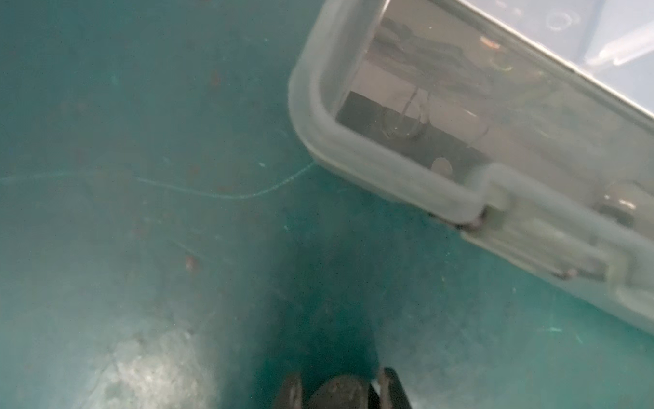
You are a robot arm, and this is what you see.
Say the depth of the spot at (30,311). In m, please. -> 0.093 metres, roughly.
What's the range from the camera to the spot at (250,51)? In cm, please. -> Close to 10.1 centimetres.
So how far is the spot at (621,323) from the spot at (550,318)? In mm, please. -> Approximately 28 millimetres.
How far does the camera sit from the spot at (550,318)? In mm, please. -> It's 109 millimetres away.
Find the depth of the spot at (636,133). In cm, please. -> 10.8 centimetres from the camera.
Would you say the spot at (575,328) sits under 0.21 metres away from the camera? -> yes
